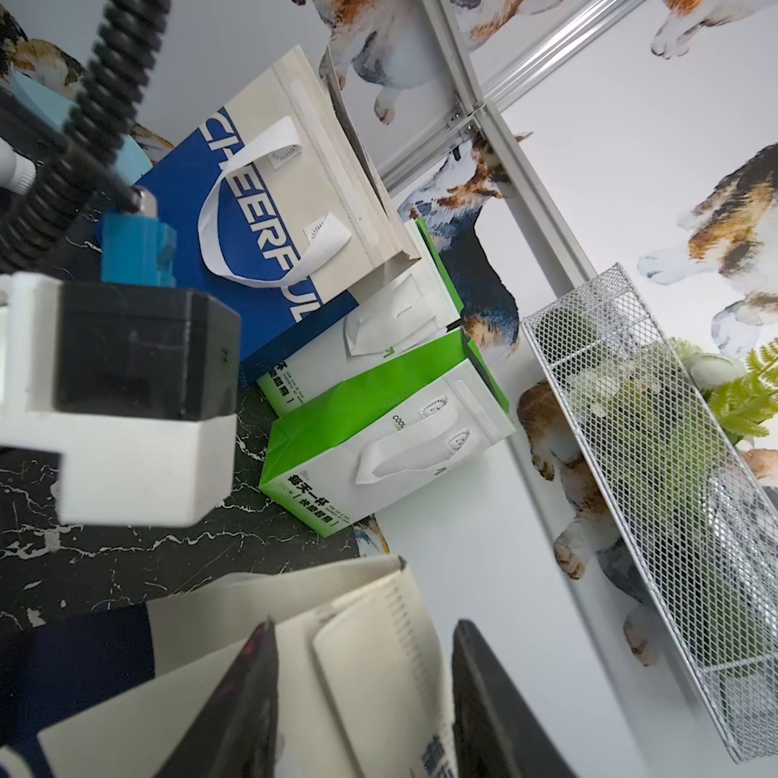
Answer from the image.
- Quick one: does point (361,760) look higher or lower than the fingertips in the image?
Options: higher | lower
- lower
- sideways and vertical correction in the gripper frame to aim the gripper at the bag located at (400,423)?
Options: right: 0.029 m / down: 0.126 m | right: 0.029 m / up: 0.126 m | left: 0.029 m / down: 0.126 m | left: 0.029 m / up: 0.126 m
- right: 0.029 m / down: 0.126 m
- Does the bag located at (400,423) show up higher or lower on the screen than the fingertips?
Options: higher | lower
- higher
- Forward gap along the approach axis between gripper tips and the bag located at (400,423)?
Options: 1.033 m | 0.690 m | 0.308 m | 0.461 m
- 0.308 m
